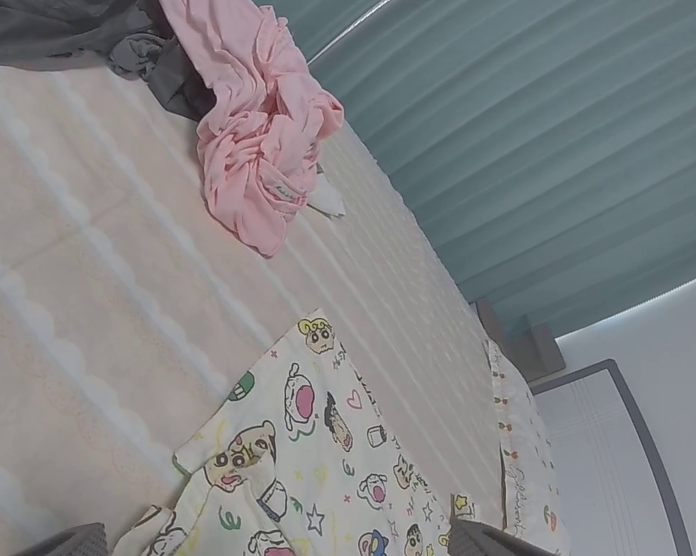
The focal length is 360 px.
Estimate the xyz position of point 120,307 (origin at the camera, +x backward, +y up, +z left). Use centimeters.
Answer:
(-21.4, -1.5, 15.2)

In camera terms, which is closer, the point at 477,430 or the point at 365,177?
the point at 477,430

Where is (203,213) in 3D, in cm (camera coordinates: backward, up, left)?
(-34.4, 6.8, 14.0)

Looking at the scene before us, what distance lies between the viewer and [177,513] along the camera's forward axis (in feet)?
0.489

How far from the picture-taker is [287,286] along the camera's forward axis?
0.400m

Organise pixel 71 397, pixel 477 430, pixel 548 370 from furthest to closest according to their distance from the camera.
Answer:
pixel 548 370, pixel 477 430, pixel 71 397

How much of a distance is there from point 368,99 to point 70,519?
156.6 cm

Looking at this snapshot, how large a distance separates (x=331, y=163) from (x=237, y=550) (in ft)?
2.465

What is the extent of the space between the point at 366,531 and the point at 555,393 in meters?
1.433

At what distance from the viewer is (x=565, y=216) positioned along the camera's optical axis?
150.5 cm

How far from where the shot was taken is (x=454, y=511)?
0.481 meters

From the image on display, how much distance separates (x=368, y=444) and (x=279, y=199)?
11.15 inches

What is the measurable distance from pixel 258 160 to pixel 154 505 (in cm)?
32.3

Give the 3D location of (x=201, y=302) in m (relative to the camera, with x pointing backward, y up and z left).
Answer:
(-0.282, -0.017, 0.119)

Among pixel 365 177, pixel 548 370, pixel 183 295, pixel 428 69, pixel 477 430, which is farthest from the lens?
pixel 548 370

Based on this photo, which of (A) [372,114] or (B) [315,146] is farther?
(A) [372,114]

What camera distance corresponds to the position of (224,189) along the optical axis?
0.348m

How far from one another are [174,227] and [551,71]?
1542mm

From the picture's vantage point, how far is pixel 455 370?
0.828 meters

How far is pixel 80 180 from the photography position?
0.774ft

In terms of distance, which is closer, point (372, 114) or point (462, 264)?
point (372, 114)

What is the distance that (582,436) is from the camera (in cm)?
117.3

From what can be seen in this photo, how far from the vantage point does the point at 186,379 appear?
22.9 cm
